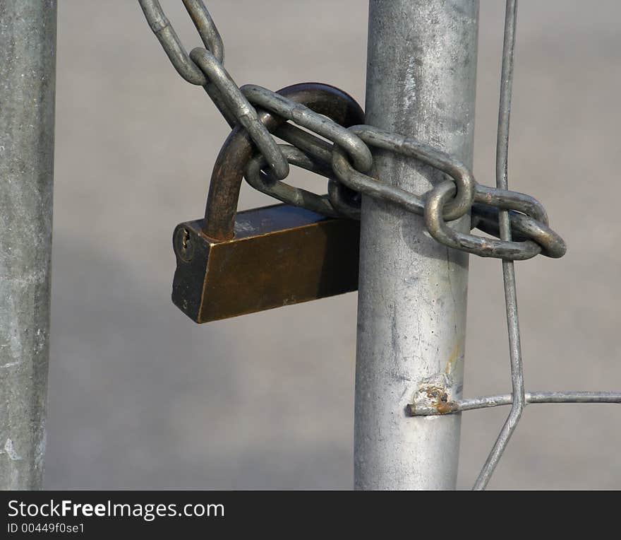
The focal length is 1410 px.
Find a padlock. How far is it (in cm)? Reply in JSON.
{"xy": [263, 235], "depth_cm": 51.0}
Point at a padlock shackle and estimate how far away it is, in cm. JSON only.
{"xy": [245, 150], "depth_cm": 47.4}
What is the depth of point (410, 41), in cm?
44.0
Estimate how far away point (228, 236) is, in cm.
50.4
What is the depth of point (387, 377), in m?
0.464
